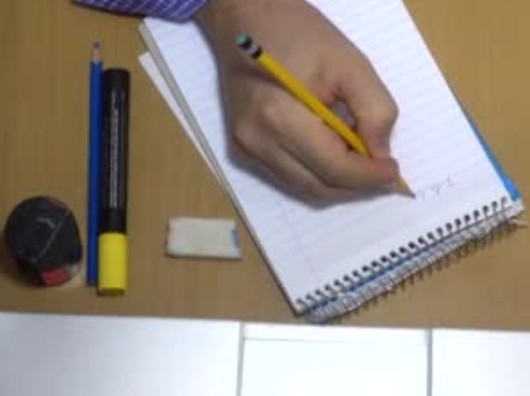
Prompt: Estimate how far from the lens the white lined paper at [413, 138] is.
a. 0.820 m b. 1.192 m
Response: a. 0.820 m

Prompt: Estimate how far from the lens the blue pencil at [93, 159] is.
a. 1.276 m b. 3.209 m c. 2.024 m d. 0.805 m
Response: d. 0.805 m

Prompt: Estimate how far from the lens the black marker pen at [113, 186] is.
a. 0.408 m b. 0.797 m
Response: b. 0.797 m

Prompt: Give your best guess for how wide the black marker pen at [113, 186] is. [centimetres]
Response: 1.6 cm.

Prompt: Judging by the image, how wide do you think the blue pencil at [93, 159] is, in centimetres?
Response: 0.7 cm.

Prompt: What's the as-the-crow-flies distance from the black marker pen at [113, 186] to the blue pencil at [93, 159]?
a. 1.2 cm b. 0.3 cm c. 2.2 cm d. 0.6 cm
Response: c. 2.2 cm

